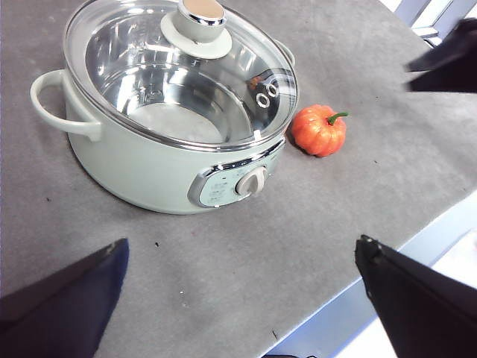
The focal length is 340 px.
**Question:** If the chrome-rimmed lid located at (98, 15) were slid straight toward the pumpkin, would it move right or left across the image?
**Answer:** Right.

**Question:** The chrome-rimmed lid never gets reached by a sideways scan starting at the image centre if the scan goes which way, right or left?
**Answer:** Right.

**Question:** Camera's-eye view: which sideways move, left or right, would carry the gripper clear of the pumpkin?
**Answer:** Left.

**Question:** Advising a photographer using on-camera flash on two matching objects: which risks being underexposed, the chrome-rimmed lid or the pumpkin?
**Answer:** The pumpkin.

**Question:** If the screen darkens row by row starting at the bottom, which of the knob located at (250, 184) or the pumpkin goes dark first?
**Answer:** The knob.

